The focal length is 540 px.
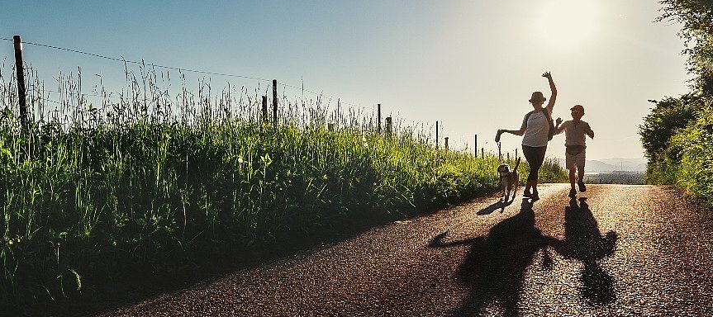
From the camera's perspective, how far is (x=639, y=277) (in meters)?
4.68

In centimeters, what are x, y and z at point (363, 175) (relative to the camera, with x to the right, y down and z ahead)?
(11, 28, 895)

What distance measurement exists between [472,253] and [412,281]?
4.01 feet

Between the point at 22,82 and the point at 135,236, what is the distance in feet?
12.5

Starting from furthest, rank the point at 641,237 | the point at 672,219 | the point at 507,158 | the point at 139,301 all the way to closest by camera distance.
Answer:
the point at 507,158, the point at 672,219, the point at 641,237, the point at 139,301

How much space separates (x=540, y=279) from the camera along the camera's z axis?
15.4 feet

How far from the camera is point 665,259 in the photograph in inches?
207

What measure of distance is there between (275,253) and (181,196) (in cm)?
121

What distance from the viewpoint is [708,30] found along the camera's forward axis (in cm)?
1106

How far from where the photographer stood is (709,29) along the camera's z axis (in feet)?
36.0

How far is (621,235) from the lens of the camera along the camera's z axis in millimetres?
6453

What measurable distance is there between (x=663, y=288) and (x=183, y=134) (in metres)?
6.45

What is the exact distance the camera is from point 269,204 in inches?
265

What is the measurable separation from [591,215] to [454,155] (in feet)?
26.3

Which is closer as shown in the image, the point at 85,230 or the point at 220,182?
the point at 85,230

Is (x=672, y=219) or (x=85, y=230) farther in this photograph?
(x=672, y=219)

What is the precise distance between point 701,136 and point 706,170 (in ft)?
7.63

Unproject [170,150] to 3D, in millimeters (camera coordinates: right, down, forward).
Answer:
(-2655, -112, 7598)

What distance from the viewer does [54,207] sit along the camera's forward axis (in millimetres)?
4875

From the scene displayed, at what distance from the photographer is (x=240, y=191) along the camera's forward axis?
254 inches

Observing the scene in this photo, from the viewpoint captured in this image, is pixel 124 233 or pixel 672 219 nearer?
pixel 124 233

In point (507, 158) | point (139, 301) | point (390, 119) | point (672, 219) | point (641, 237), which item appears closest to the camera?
point (139, 301)

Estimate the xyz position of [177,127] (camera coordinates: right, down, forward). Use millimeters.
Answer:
(-2852, -492, 8476)
